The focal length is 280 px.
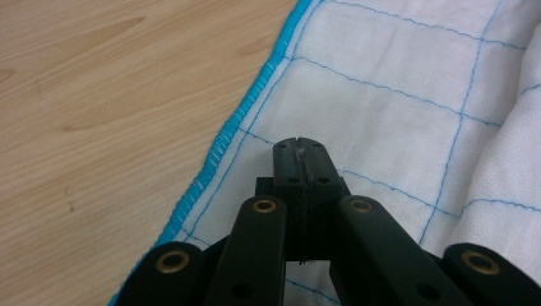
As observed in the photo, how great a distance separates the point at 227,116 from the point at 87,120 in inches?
2.67

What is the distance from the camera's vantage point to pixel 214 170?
118mm

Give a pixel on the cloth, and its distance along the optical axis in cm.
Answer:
(397, 83), 13.1 cm

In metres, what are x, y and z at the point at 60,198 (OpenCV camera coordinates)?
(-0.089, 0.019, 0.116)

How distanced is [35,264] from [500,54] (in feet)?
0.74

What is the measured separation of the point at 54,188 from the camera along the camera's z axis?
11.8cm

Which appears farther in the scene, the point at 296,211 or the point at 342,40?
the point at 342,40

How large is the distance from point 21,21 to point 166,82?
0.11 metres

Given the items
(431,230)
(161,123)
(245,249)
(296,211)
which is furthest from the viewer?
(161,123)

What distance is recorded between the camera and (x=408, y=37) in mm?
143

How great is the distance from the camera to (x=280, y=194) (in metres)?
0.08

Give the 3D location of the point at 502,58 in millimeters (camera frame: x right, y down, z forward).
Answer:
(113, -47, 134)

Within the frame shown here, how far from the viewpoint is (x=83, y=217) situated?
0.11 meters

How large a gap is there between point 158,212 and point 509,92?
164 millimetres

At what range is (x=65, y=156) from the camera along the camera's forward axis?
124 millimetres

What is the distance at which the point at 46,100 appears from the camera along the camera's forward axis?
0.14 metres

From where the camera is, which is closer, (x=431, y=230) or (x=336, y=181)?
(x=336, y=181)

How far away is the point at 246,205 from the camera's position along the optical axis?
7.2cm
